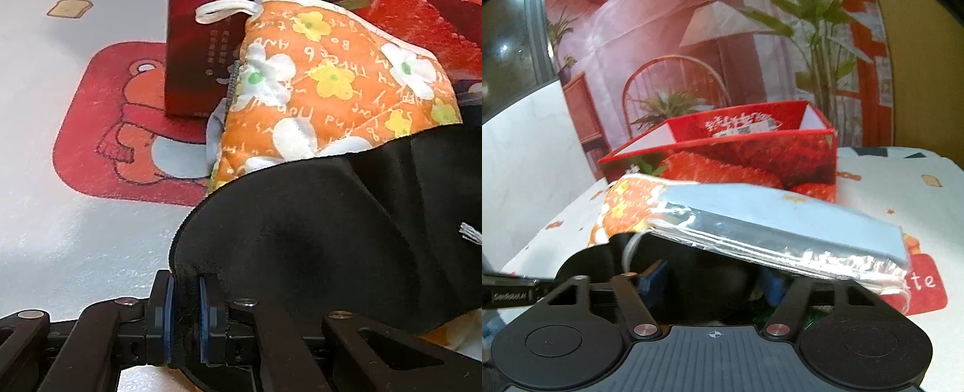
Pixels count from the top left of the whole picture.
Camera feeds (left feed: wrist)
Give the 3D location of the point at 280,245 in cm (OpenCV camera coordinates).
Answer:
(1.3, 1.7, 14.5)

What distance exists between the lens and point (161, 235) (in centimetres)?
23.4

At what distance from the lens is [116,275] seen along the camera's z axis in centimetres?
21.3

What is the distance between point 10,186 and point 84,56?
150mm

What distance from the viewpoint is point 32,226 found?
222 mm

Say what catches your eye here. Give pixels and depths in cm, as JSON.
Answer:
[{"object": "black eye mask", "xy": [355, 228], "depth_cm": 15.8}]

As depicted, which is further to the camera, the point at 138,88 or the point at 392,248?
the point at 138,88

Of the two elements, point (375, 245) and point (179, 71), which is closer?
point (375, 245)

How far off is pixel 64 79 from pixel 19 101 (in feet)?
0.137

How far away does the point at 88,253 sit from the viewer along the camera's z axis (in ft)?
0.717

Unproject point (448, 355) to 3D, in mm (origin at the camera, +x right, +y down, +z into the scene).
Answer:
(41, 31, 75)

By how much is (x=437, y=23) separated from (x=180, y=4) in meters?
0.162

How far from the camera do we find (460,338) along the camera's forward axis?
0.210 metres

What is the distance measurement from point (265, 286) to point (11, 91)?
0.264 metres

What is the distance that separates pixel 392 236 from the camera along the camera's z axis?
164 millimetres

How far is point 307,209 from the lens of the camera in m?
0.153

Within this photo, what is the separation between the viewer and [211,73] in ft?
0.895

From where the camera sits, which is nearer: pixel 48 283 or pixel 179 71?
pixel 48 283
